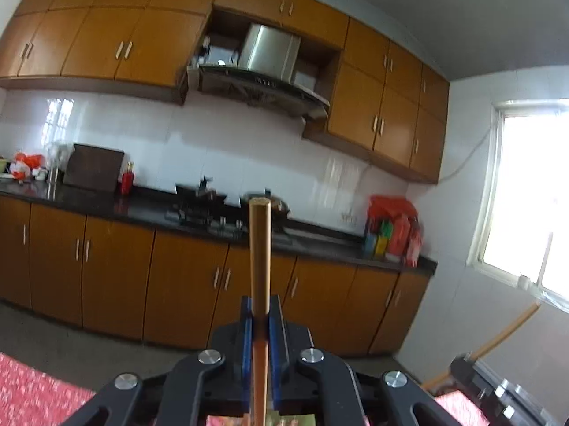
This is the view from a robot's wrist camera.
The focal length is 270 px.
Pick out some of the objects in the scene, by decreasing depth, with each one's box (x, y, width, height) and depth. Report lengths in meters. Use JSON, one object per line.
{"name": "wooden cabinet", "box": [369, 272, 60, 82], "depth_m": 1.741}
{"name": "wooden cabinet", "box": [374, 85, 44, 83], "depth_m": 1.664}
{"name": "red bottle", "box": [120, 162, 14, 33], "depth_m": 1.611}
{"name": "wooden cabinet", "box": [386, 42, 36, 61], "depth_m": 1.567}
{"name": "wooden cabinet", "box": [283, 258, 73, 91], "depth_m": 1.551}
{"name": "dark cutting board", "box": [63, 143, 61, 50], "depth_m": 1.550}
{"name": "wooden cabinet", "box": [342, 18, 47, 65], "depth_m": 1.461}
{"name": "wooden cabinet", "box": [211, 247, 84, 84], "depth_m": 1.417}
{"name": "wooden cabinet", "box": [144, 231, 84, 118], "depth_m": 1.348}
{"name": "stainless steel range hood", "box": [199, 24, 130, 94], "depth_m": 1.295}
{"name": "wooden cabinet", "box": [82, 217, 72, 123], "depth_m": 1.239}
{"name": "wooden cabinet", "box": [115, 8, 90, 79], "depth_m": 1.196}
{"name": "wooden cabinet", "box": [29, 204, 57, 122], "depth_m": 1.149}
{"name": "wooden cabinet", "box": [60, 7, 83, 72], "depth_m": 1.102}

